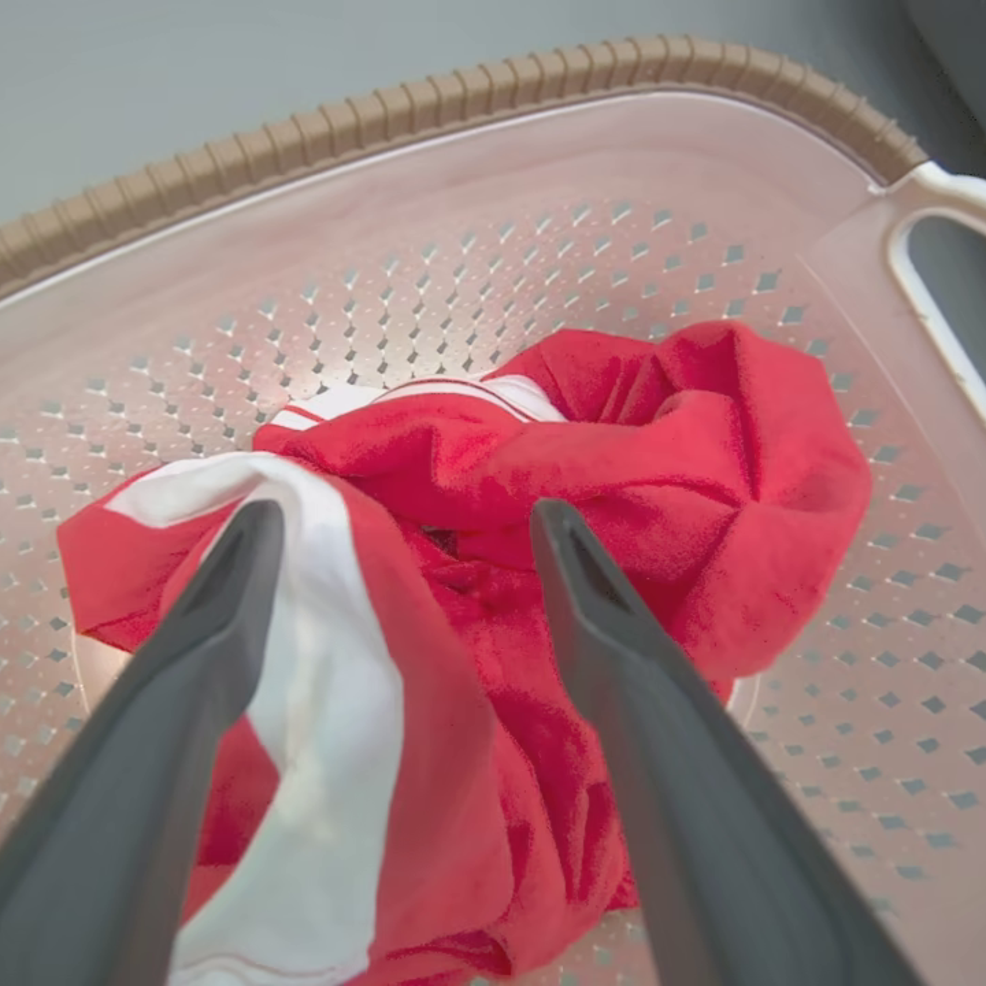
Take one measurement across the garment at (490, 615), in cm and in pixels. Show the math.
Physical size ≈ 15.3 cm
Endpoints: (428, 381), (577, 937)
Size in pixels = √((577 − 428)² + (937 − 381)²) = 576 px
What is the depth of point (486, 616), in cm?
16.2
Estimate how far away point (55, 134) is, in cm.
31.0
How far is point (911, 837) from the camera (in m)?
0.17
